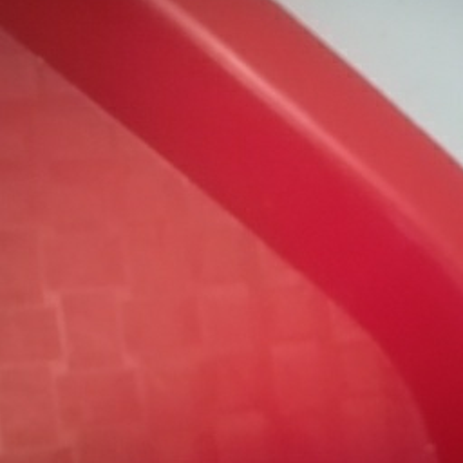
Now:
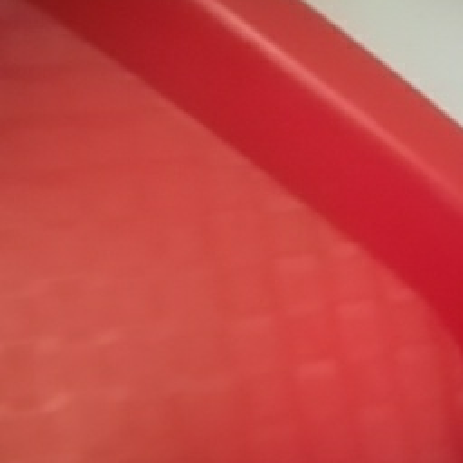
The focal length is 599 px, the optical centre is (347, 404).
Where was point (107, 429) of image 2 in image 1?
out of view
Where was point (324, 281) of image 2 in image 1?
[260, 313]
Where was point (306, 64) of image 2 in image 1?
[237, 48]
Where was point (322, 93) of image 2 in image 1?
[257, 86]
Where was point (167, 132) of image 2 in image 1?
[75, 126]
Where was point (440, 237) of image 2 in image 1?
[400, 271]
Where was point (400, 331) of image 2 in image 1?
[350, 377]
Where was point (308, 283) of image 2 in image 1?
[240, 315]
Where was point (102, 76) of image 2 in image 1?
[1, 55]
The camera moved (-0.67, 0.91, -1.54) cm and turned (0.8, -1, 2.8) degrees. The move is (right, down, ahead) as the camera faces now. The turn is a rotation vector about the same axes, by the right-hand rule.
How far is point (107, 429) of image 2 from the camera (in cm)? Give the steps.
Match in image 1: out of view, so can't triangulate
Depth by eye ≈ 8.2 cm
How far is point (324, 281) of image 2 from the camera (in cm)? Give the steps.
Match in image 1: (260, 313)
Lens distortion: small
Without the rotation = (260, 313) rotated by (-0.8, 1, -2.8) degrees = (267, 326)
Disparity in x = 267 - 324 = -57 px
Pixels from centre = 267 - 347 = -80 px
Depth = (focal length * move right - pixels from centre * move ahead) / disparity = (599 * (-0.67) - (-80) * (-1.54)) / (-57) = (-401.33 - 123.2) / (-57) = -524.53 / (-57) = 9.2 cm
